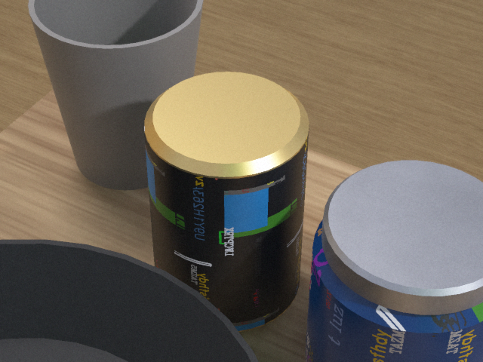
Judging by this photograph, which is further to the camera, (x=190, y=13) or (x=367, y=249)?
(x=190, y=13)

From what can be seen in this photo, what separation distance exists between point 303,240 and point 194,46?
0.119m

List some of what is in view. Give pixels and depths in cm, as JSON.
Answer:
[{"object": "can", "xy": [229, 191], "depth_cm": 44.1}]

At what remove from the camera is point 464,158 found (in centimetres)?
158.3

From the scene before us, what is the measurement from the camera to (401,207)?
0.434 metres

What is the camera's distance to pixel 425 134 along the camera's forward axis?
1.627 meters

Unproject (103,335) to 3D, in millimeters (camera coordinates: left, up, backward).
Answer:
(66, -74, -493)

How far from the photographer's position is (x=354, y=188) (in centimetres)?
44.2

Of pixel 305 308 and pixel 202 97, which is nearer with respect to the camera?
pixel 202 97

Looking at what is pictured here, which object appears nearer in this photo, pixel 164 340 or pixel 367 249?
pixel 367 249

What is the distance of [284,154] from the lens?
0.443 m

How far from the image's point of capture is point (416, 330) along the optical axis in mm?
409

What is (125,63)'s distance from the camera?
51.3 centimetres

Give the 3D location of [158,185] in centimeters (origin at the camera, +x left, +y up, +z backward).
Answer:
(3.7, -0.2, -46.0)

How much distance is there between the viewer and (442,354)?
419mm

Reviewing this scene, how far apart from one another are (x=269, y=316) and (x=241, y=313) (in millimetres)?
17

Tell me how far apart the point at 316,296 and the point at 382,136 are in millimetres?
1201

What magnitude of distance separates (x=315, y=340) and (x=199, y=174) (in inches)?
3.61
